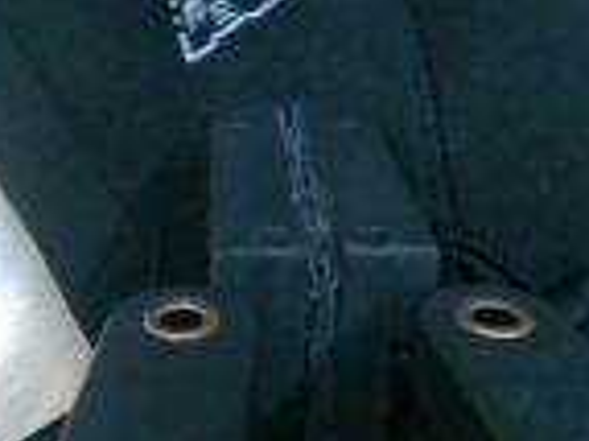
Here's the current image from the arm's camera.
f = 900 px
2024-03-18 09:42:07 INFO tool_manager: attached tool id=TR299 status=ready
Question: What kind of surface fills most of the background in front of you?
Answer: Most of the background is a dark, fabric-like surface with a seam.

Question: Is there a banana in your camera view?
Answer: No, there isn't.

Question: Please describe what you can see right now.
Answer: Two dark gripper fingers with brass-coloured rings frame a dark block-like part with a rough line down its middle, against dark fabric with a pale printed mark at the top.

Question: What's the range from the camera to the surface at (516, 257)? Tell me briefly.
Answer: About 10.3 centimetres.

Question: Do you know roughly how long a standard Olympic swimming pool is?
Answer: 50 metres.

Question: From the camera, how far is the point seen at (500, 88)? Tell me briefly.
Answer: The depth is 10.9 centimetres.

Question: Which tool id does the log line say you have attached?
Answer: The attached tool id is TR299.

